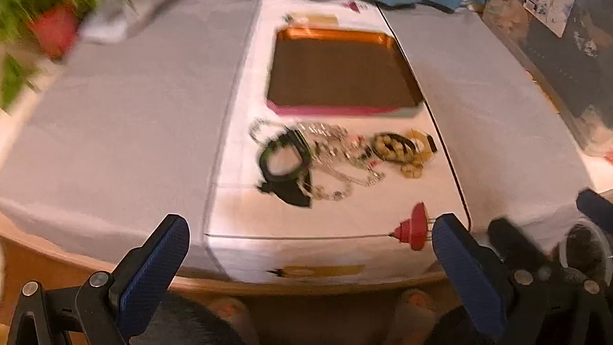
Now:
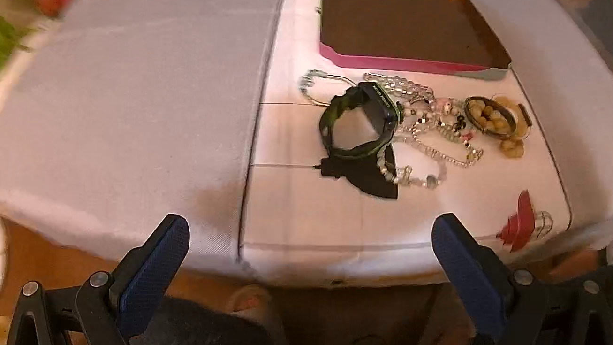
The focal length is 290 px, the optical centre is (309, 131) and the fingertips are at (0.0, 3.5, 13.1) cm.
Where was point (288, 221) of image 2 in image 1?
[236, 221]
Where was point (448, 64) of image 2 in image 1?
[363, 109]
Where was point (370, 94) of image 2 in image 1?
[293, 138]
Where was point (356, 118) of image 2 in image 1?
[287, 153]
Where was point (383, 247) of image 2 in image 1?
[299, 238]
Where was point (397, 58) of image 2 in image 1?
[325, 106]
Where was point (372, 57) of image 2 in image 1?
[305, 106]
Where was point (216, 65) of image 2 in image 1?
[190, 114]
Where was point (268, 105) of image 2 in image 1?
[225, 144]
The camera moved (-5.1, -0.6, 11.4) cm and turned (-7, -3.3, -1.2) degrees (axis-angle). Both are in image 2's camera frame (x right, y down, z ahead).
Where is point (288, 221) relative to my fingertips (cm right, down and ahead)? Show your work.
In image 1: (236, 221)
Lens distortion: too large to triangulate
Depth by eye ~ 20.7 cm
Right of the camera ~ -1.6 cm
Down from the camera ~ 6.6 cm
Offset = (right, down, depth) - fingertips = (-1.6, 6.6, 20.7) - (0.0, 3.5, 13.1) = (-1.6, 3.1, 7.6) cm
Would the fingertips close on that exact spot? no
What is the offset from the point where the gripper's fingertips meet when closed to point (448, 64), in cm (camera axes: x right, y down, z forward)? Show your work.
In image 1: (363, 109)
Lens distortion: too large to triangulate
Depth by eye ~ 28.7 cm
Right of the camera ~ 15.3 cm
Down from the camera ~ -7.4 cm
Offset = (right, down, depth) - fingertips = (15.3, -7.4, 28.7) - (0.0, 3.5, 13.1) = (15.3, -10.9, 15.6) cm
Would the fingertips close on that exact spot? no
